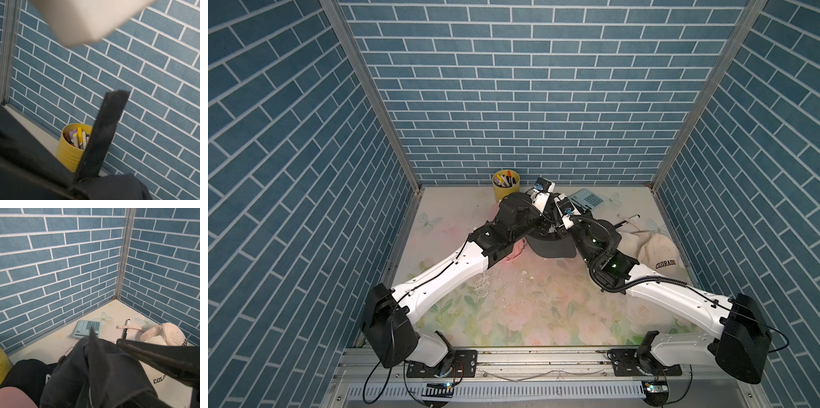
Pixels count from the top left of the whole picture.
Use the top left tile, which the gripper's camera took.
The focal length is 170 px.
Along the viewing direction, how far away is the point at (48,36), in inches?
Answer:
26.3
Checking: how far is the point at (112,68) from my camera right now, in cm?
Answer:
56.2
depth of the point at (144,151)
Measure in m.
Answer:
0.547
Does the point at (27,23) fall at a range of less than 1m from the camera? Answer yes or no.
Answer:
Yes.
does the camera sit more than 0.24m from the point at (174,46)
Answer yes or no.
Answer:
Yes.
